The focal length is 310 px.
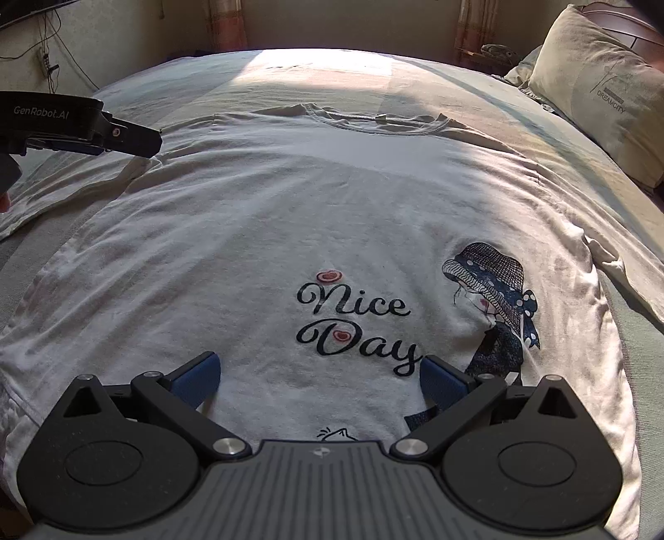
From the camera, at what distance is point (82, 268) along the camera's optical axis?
191 mm

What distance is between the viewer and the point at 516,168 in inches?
11.80

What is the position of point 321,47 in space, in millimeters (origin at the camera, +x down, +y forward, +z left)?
(-1810, 1861, -1)

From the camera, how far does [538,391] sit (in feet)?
0.235

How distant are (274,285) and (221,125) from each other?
31.0 centimetres

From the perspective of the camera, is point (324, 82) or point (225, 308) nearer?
point (225, 308)

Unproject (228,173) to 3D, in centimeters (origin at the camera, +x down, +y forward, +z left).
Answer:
(-10.6, 27.3, 8.8)

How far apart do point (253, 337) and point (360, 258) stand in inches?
3.32

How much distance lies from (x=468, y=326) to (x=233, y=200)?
19.8 cm

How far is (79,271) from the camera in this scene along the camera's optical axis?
0.621 feet

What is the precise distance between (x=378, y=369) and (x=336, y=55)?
107.6 centimetres

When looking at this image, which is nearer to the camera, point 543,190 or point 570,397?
point 570,397

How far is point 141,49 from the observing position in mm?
1507

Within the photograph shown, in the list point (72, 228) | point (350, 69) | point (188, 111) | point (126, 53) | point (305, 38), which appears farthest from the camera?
point (305, 38)

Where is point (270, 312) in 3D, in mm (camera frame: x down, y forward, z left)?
(16, 170, 28)

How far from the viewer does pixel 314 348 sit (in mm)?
156

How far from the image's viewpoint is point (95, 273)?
18.8 centimetres

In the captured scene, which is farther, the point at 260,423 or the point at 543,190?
the point at 543,190

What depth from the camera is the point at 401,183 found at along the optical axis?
25.4 cm

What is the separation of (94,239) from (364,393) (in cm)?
24.7

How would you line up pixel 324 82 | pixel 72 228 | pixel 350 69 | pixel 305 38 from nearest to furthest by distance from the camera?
1. pixel 72 228
2. pixel 324 82
3. pixel 350 69
4. pixel 305 38

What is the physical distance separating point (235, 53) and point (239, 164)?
1.403m

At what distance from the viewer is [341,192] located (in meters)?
0.246
